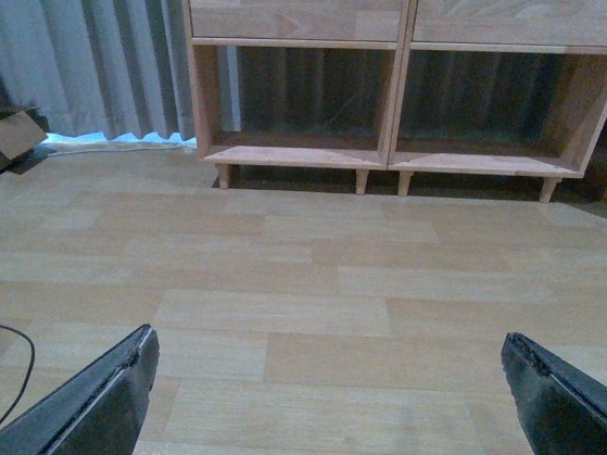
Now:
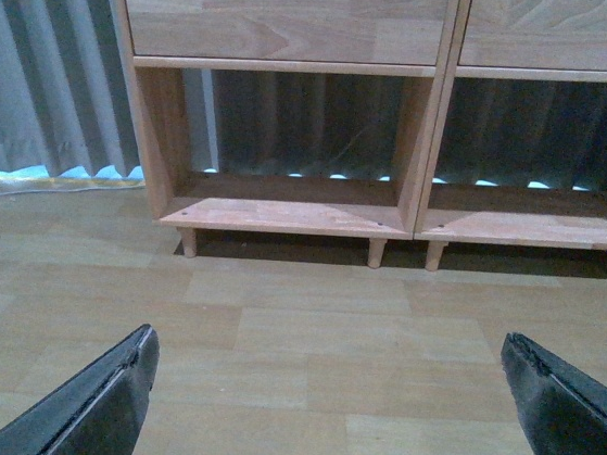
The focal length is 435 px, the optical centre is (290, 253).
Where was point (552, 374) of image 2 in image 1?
on the gripper
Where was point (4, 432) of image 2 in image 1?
on the gripper
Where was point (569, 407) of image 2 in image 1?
on the gripper
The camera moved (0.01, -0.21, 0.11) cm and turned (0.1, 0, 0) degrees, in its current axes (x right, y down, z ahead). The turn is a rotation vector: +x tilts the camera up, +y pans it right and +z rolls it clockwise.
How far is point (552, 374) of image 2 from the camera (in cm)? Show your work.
In image 1: it moves with the camera, so can't triangulate
Depth ≈ 8.4 cm
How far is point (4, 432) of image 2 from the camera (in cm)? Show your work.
In image 1: it moves with the camera, so can't triangulate
Depth ≈ 6.5 cm
